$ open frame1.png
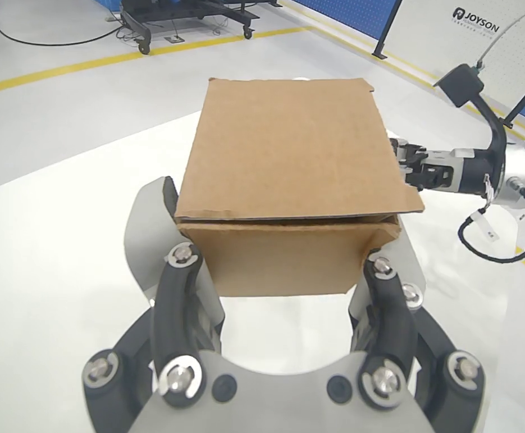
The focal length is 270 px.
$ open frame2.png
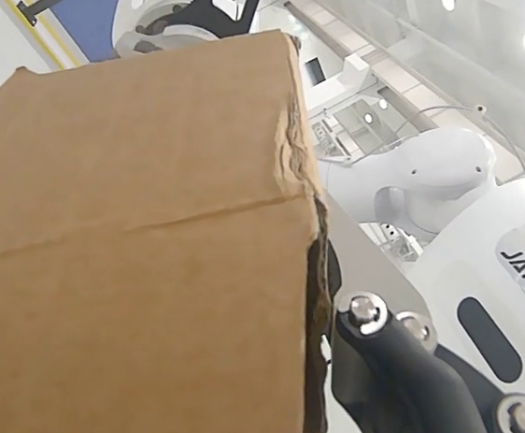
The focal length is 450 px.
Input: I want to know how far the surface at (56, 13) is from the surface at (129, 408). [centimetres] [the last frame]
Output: 315.5
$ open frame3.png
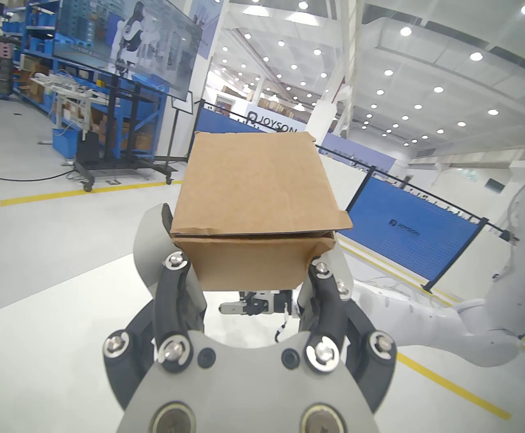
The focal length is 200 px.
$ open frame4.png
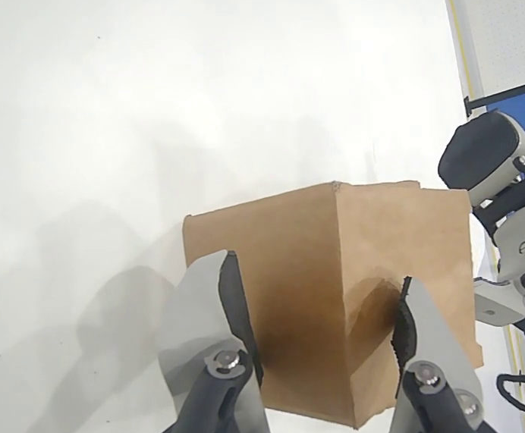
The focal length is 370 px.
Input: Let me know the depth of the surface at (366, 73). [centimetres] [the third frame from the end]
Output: 652.4
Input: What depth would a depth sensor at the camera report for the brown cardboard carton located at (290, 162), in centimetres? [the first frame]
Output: 10.2
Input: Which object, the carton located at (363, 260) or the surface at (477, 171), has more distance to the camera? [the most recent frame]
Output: surface at (477, 171)
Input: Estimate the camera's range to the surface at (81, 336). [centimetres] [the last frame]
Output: 13.3
